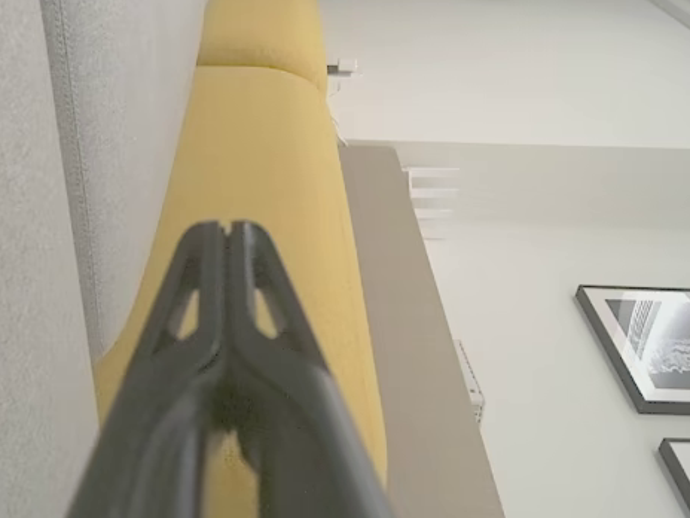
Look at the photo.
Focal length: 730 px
Of point (650, 39) and point (573, 160), the more distant from the viewpoint is point (650, 39).
Of point (669, 221) and point (344, 265), the more distant from the viewpoint is point (669, 221).
Of point (339, 103) and point (582, 8), the more distant from the viewpoint is point (582, 8).
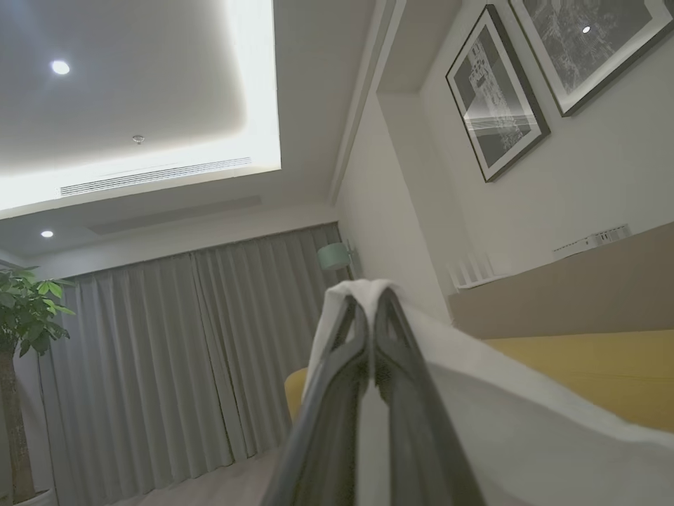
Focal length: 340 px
Of point (299, 176) and point (382, 231), the more distant from the viewpoint is point (299, 176).
Of point (217, 325) and point (375, 140), the more distant from the viewpoint is point (217, 325).
Of point (134, 215) and point (481, 285), the more distant from the viewpoint is point (134, 215).
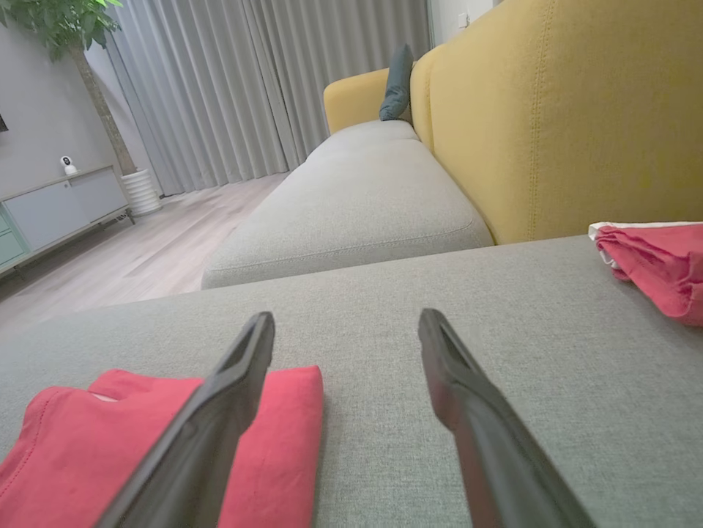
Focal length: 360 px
Of point (162, 248) and point (578, 269), the more distant from the viewpoint is point (162, 248).
Of point (659, 496) and point (364, 348), the more distant from the viewpoint is point (364, 348).
Of point (634, 141) and point (500, 155), the more distant from the viewpoint is point (500, 155).
